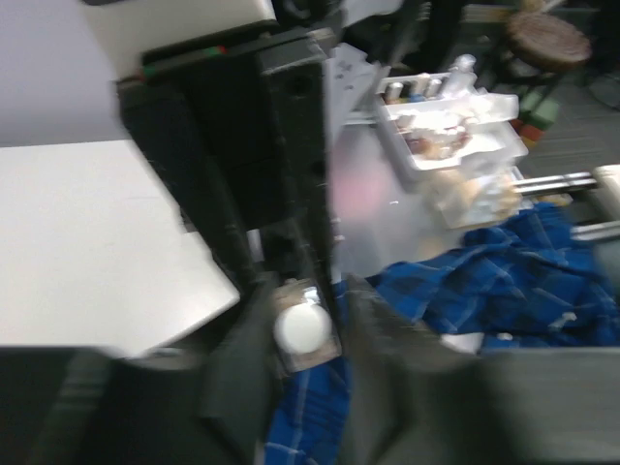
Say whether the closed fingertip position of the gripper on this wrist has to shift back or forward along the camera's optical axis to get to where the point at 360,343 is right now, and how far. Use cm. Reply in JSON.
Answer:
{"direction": "back", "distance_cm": 6.8}

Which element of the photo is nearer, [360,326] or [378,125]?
[360,326]

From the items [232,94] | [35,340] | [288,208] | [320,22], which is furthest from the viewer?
[35,340]

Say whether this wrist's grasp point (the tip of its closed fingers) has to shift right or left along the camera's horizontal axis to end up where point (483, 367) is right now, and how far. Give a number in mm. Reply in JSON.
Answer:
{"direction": "right", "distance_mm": 17}

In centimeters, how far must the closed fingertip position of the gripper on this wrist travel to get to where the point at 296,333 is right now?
2.1

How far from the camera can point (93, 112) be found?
0.689m

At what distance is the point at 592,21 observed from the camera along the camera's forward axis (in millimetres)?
2439

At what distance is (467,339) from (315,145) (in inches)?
21.73

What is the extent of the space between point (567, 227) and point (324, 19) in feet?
1.954

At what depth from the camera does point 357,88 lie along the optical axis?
1.524 feet

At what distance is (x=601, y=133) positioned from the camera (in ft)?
7.497

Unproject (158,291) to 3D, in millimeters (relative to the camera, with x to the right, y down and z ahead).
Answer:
(-229, 79, 563)

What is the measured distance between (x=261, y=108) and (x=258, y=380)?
3.83 inches

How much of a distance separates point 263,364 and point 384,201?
2.107 feet

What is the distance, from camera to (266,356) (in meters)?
0.109

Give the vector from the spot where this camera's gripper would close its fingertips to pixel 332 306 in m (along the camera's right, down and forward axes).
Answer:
(0.010, 0.012, 0.011)

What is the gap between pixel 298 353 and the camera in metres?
0.154

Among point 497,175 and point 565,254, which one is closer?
point 565,254

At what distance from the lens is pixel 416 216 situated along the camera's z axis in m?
0.712

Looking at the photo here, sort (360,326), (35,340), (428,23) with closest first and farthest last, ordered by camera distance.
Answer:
(360,326), (35,340), (428,23)

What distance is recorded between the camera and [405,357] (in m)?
0.069

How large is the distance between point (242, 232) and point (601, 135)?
283.5 centimetres

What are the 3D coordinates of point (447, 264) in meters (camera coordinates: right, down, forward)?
(0.191, 0.038, 0.537)

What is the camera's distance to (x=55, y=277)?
0.548 m

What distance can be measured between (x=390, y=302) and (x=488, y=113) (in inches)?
21.37

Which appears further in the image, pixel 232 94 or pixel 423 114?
pixel 423 114

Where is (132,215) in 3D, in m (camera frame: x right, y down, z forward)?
(-0.295, -0.037, 0.619)
